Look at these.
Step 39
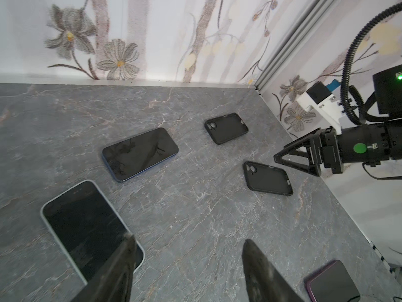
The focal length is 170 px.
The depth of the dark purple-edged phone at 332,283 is 360 mm.
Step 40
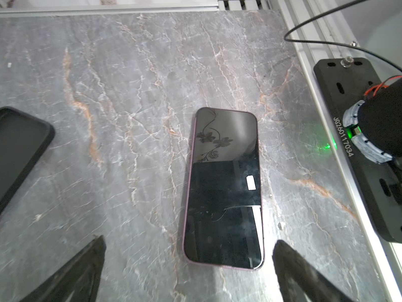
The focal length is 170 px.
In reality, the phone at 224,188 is 76 mm wide.
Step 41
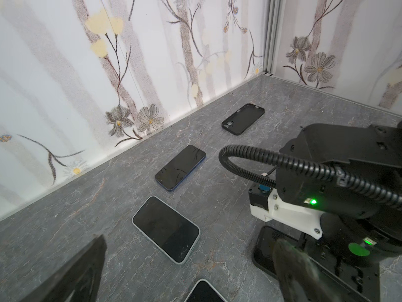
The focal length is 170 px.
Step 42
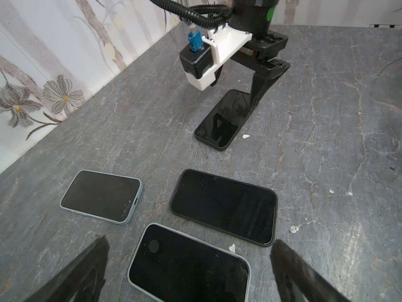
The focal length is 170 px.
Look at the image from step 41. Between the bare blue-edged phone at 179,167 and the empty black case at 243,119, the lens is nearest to the bare blue-edged phone.
